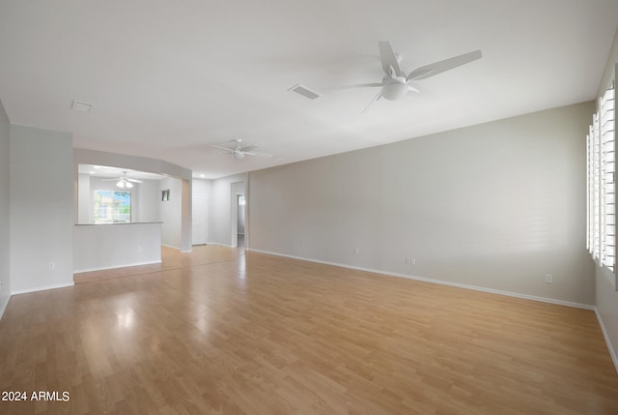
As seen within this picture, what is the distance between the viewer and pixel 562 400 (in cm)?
178

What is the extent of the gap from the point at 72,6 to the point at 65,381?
276 cm

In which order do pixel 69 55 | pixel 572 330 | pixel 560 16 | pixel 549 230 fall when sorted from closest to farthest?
pixel 560 16 → pixel 69 55 → pixel 572 330 → pixel 549 230

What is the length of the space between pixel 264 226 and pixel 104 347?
609cm

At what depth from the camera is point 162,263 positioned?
264 inches

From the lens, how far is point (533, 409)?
170 centimetres

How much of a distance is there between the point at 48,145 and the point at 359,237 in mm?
6218

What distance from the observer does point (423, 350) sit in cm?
243

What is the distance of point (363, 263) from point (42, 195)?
6.27 metres

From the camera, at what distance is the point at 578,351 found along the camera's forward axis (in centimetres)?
240

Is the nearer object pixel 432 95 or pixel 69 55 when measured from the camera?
pixel 69 55

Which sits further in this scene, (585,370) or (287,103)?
(287,103)

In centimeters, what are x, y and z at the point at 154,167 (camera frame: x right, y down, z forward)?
(-417, -106, 674)

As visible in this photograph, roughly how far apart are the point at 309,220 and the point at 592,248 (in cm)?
531

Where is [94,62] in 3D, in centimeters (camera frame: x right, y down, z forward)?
(-202, -136, 236)

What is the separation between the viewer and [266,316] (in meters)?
3.22

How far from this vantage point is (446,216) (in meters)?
4.62

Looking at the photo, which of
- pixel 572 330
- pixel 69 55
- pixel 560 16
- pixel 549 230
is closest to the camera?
pixel 560 16

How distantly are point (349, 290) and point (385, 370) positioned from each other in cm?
224

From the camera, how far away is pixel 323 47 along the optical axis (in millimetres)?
2211

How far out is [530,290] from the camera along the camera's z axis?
382cm

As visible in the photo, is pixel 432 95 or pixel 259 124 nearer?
pixel 432 95

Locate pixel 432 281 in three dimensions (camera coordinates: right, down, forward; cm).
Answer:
(235, 140, 478)
